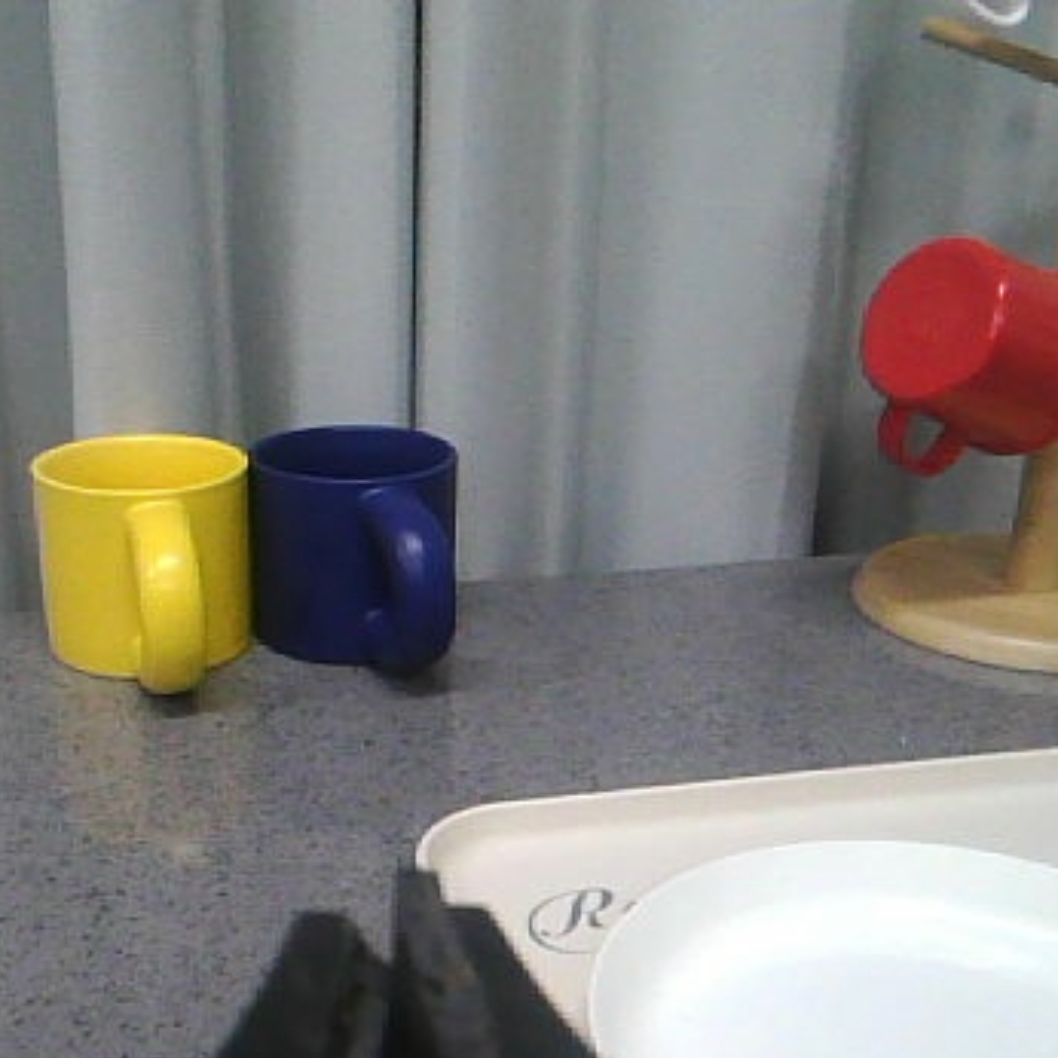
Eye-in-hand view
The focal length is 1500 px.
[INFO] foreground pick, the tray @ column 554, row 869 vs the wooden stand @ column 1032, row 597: the tray
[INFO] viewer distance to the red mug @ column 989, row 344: 55.2 centimeters
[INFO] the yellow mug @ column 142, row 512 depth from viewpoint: 57.9 centimeters
